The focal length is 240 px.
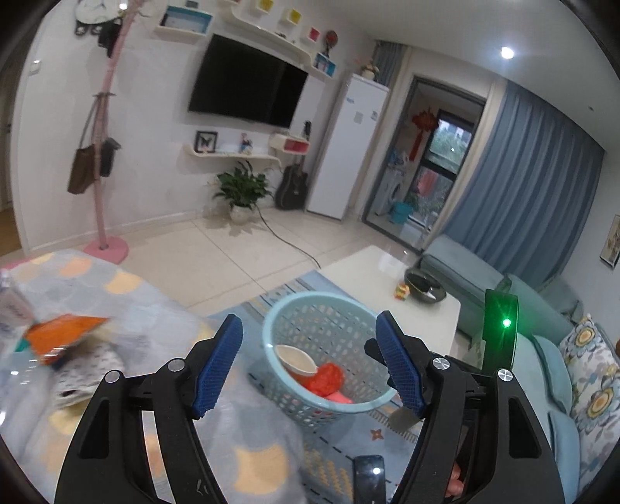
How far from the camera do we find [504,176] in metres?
1.789

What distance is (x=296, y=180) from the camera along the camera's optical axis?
8.510ft

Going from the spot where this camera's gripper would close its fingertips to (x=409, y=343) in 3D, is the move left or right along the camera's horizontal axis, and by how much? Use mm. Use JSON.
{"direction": "right", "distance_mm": 40}

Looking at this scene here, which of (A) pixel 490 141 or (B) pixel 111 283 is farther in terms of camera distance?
(A) pixel 490 141

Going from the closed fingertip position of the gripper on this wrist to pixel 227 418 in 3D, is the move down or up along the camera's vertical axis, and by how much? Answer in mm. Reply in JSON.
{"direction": "down", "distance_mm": 107}

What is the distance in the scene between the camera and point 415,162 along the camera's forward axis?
3678 mm

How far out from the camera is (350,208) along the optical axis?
308.7cm

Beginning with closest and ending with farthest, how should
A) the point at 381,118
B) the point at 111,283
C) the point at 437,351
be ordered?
the point at 111,283 < the point at 437,351 < the point at 381,118

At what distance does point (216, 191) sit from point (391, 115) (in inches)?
88.36

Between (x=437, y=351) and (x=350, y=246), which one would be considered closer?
(x=437, y=351)

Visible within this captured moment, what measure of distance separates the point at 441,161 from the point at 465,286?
2.979 meters

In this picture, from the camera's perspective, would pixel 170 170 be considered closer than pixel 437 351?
No

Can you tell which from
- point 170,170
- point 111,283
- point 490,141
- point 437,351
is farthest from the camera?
point 490,141

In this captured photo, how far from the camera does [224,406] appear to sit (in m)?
0.174

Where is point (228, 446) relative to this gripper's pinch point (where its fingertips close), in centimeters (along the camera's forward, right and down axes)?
(1.3, -6.8, 12.4)

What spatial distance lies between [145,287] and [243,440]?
0.213m

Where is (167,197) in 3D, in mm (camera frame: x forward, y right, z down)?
(1592, -1118, -464)

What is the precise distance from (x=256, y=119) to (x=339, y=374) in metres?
1.989

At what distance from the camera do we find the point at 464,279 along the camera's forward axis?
144.5cm

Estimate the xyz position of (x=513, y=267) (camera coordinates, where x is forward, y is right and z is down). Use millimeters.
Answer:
(1862, 2179, 109)

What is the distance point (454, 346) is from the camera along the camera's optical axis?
4.742ft

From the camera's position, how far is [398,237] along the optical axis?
3100mm

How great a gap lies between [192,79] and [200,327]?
178.2cm

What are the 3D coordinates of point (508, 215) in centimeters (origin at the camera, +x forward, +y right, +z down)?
(186.0, 212.1, -44.2)

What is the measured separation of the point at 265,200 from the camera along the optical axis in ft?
8.144

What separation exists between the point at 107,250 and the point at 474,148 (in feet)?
11.235

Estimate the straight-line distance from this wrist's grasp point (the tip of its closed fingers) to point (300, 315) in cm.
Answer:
37.1
